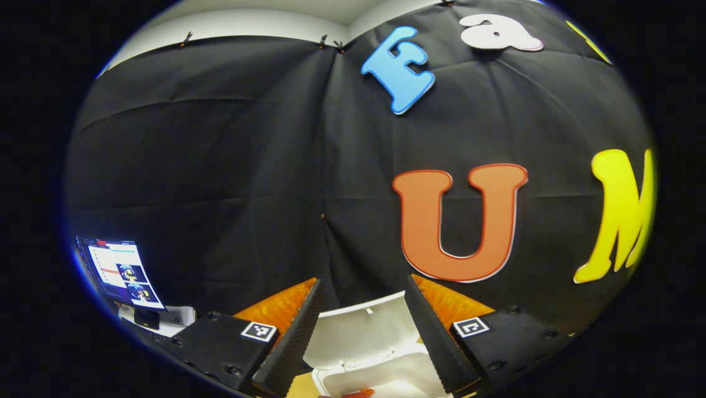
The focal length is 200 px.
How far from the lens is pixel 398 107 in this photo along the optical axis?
1.618 ft

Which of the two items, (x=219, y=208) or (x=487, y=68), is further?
(x=219, y=208)

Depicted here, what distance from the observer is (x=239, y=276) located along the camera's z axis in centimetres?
54.3

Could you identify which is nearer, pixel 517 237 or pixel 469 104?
pixel 517 237

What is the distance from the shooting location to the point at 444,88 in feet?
1.27

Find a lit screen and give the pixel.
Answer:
(123, 270)

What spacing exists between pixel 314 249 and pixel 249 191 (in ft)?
0.98

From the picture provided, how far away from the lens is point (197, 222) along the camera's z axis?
486 millimetres

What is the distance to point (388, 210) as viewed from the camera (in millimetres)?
520

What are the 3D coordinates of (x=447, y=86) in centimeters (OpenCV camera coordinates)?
(22.9, -31.6, 37.8)

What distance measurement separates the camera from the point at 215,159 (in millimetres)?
498

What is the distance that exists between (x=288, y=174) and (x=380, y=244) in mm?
374

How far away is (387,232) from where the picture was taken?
51.8 cm

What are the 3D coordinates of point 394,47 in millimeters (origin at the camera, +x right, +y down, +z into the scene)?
(125, -566, 463)

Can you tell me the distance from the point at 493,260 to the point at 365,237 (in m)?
0.35

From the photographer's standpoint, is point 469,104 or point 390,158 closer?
point 469,104

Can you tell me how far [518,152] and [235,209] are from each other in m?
0.75

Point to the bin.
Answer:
[392,379]

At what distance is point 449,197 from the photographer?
1.331ft
